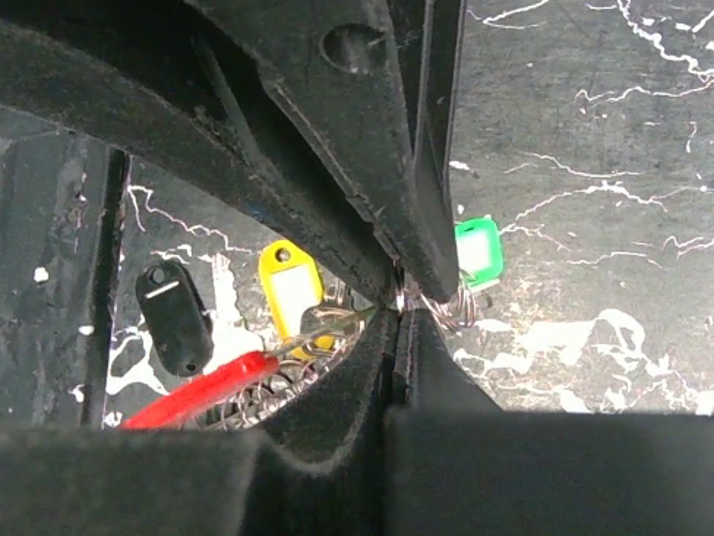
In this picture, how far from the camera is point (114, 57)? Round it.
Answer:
Approx. 8 cm.
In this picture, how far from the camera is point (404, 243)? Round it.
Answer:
Approx. 12 cm.
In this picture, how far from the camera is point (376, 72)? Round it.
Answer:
Approx. 9 cm.
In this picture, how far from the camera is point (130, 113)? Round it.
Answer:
Approx. 9 cm.
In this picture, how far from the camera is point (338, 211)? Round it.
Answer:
Approx. 12 cm.
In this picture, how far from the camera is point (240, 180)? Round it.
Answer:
Approx. 11 cm.
